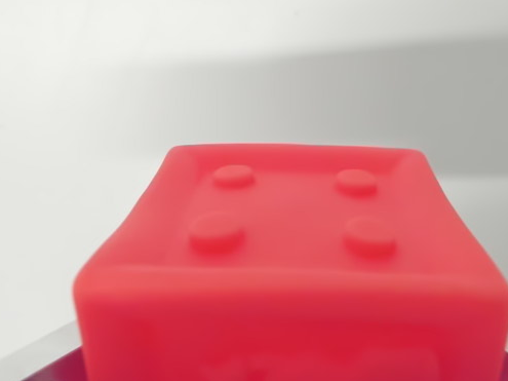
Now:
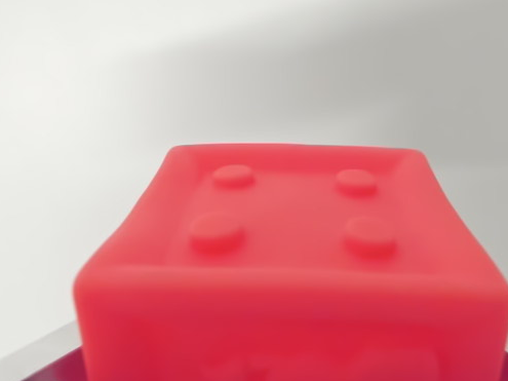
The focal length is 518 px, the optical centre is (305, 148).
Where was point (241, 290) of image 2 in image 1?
moved
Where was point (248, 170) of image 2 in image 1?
moved
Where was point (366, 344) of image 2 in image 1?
moved
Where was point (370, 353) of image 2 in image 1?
moved
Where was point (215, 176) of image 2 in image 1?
moved
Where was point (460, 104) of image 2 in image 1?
out of view
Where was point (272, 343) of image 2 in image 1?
moved
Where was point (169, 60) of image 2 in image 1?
out of view
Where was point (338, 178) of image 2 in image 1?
moved
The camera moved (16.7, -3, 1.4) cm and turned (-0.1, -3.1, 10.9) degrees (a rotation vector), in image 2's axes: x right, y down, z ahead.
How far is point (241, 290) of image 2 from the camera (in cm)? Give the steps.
In image 1: it moved, so can't triangulate
Depth: about 6.7 cm
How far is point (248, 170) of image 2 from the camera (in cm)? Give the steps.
In image 1: it moved, so can't triangulate
Depth: about 9.4 cm
